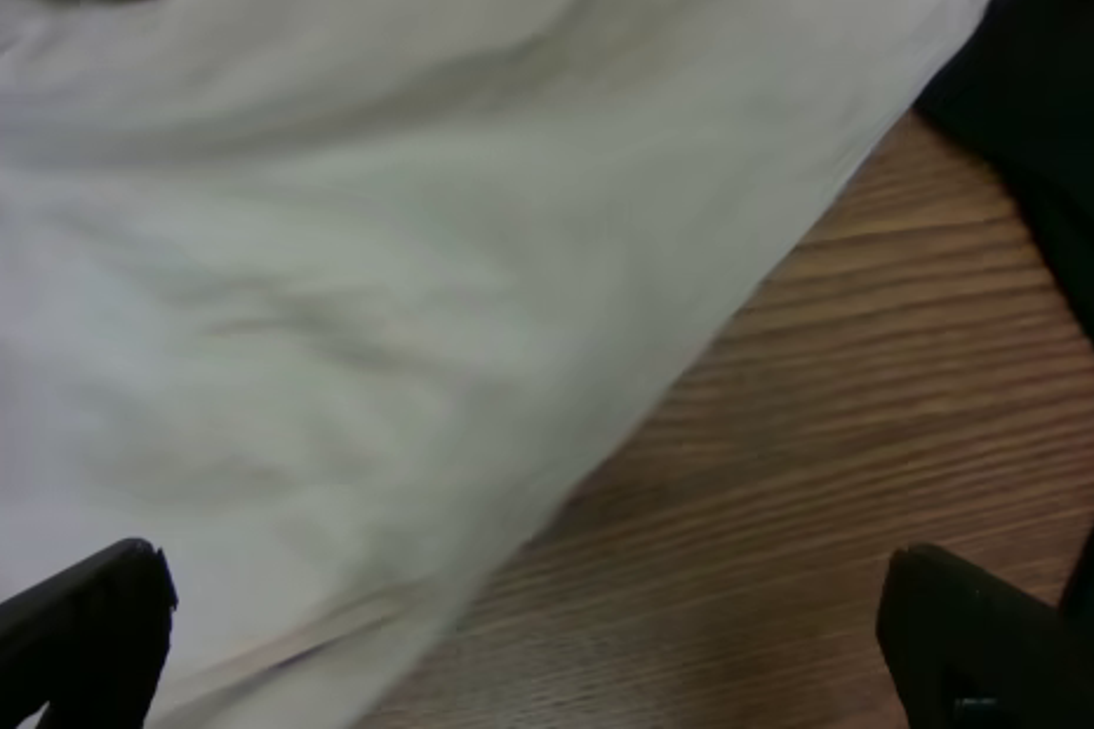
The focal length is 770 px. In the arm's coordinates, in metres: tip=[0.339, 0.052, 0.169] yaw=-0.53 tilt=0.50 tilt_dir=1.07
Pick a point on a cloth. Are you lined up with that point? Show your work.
Cloth: at (274, 248)
Where the gripper would land: (534, 438)
Gap right in the image ≈ -0.098 m
Gap up in the image ≈ 0.068 m
Image right, in the arm's axes = (cos(yaw), sin(yaw)) = (cos(-0.53), sin(-0.53)) = (0.863, -0.506)
Image up, in the arm's axes = (-sin(yaw), cos(yaw)) = (0.506, 0.863)
Move = gap right × image right + gap up × image up = -0.098 × (0.863, -0.506) + 0.068 × (0.506, 0.863) = (-0.050, 0.108) m
Goal = tip + move = (0.339, 0.052) + (-0.050, 0.108) = (0.289, 0.160) m
Distance to move = √((-0.050)² + 0.108²) = 0.119 m
Lined up (within 0.02 m)? 0.119 ≥ 0.02, so no
